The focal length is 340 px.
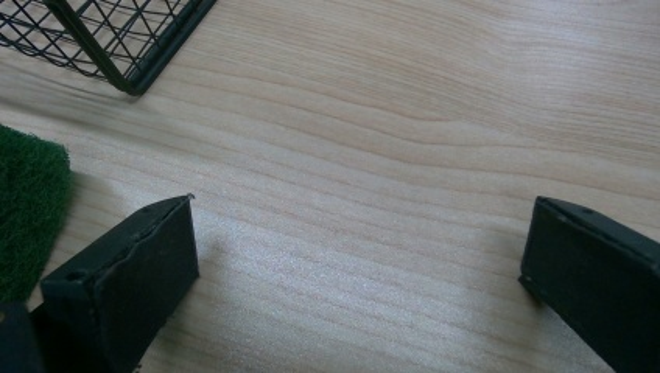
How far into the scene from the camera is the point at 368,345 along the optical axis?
87 mm

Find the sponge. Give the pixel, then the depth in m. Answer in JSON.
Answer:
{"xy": [25, 210], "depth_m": 0.088}

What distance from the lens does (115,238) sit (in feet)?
0.208

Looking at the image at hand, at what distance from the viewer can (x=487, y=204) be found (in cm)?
10.5

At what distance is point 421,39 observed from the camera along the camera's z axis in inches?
5.44

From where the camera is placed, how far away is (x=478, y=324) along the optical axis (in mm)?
89

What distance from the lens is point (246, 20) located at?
0.144 metres

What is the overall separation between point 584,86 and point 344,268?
0.375ft

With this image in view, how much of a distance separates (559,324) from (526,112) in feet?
0.234

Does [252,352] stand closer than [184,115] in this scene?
Yes

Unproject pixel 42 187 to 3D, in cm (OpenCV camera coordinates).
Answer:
(-7.9, 0.0, 9.3)

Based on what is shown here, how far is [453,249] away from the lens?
3.86 inches

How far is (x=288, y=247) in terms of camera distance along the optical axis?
99mm

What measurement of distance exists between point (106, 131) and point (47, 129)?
0.021m

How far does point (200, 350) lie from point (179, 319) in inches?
0.40

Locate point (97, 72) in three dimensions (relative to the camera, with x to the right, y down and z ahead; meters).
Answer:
(-0.090, -0.044, 0.130)

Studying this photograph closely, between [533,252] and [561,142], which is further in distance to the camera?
[561,142]

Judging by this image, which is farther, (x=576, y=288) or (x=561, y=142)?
(x=561, y=142)
